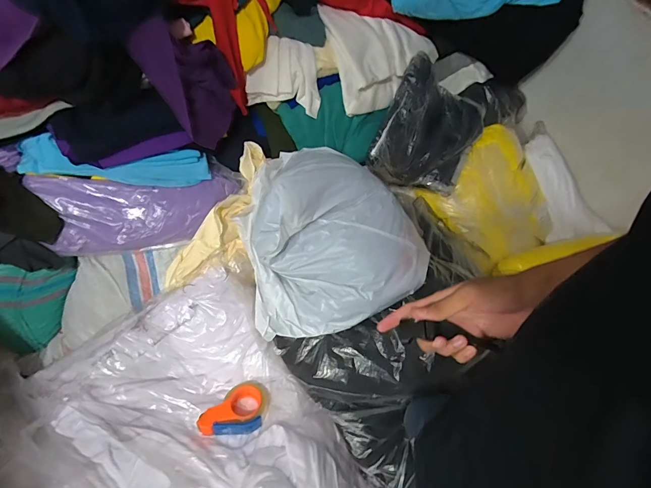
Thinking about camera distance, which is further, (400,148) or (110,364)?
(400,148)

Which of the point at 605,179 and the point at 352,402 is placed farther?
the point at 605,179

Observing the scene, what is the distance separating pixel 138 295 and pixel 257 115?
1.993 ft

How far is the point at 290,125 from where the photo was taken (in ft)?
3.214

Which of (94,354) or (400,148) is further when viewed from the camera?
(400,148)

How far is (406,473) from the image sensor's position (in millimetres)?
850

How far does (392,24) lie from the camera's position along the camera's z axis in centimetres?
95.0

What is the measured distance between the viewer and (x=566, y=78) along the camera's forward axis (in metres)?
1.028

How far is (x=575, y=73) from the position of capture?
1.010 metres

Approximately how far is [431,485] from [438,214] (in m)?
0.924

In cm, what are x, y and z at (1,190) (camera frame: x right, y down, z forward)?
(-73.2, -12.0, 78.5)

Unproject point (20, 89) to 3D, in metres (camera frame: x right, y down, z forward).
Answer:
(-0.588, -0.297, 0.670)

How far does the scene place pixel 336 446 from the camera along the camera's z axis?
892 millimetres

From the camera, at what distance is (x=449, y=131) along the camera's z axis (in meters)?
1.141

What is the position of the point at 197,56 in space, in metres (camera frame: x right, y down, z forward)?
(-0.278, -0.406, 0.754)

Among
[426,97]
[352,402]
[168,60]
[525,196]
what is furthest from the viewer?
[525,196]

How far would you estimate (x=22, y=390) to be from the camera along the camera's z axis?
2.823ft

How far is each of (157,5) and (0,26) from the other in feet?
0.840

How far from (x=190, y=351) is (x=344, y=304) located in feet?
1.399

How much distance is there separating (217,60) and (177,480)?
3.053 feet

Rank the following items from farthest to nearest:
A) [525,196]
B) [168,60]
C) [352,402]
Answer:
[525,196], [352,402], [168,60]

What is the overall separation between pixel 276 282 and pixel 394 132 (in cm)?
55.5

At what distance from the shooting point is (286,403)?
2.953 feet
